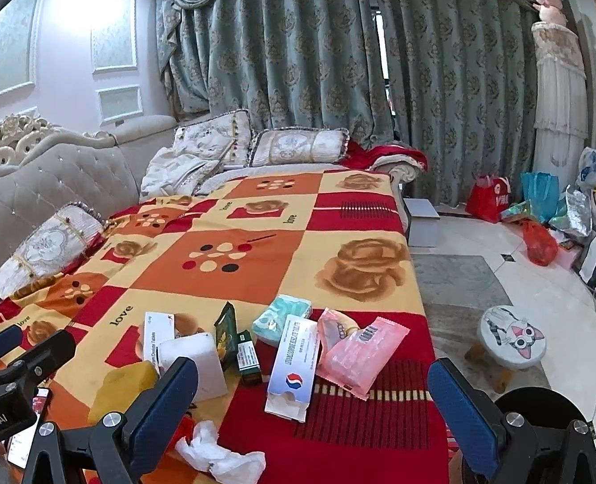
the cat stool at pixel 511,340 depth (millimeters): 606
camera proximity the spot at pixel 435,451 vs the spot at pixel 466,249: spot at pixel 435,451
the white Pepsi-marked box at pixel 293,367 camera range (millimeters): 265
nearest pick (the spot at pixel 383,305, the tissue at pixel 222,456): tissue at pixel 222,456
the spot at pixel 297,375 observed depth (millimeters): 259
